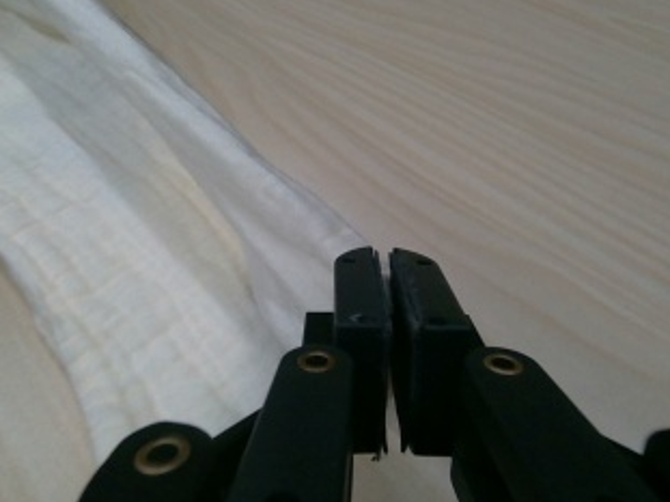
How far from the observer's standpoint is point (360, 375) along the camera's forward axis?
77 millimetres

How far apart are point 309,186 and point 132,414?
0.103m

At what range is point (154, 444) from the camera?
0.058 m

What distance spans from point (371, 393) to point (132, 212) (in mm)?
144

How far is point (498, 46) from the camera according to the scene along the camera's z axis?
9.27 inches

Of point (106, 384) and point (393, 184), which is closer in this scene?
point (106, 384)

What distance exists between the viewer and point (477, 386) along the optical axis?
0.214 ft

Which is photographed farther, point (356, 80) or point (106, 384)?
point (356, 80)

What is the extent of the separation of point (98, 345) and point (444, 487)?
11.7 cm

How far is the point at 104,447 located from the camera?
13.7 centimetres

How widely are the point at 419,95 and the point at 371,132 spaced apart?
1.30 inches

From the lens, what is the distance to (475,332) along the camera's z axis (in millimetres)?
76

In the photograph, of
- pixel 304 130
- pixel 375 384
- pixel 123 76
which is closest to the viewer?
pixel 375 384

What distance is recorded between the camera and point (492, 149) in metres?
0.197

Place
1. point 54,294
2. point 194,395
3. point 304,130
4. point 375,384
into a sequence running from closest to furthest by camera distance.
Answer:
point 375,384
point 194,395
point 54,294
point 304,130

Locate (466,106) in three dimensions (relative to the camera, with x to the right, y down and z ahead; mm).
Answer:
(60, -65, 212)

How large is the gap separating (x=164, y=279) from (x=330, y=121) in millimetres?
100

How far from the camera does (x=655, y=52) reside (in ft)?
0.748

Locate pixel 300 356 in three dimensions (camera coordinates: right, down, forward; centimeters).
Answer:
(-0.5, 1.6, 7.3)

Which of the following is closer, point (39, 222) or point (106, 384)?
point (106, 384)

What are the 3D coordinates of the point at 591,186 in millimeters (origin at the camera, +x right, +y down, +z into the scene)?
(101, -25, 184)

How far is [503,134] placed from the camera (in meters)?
0.201

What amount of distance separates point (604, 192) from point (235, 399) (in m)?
0.156
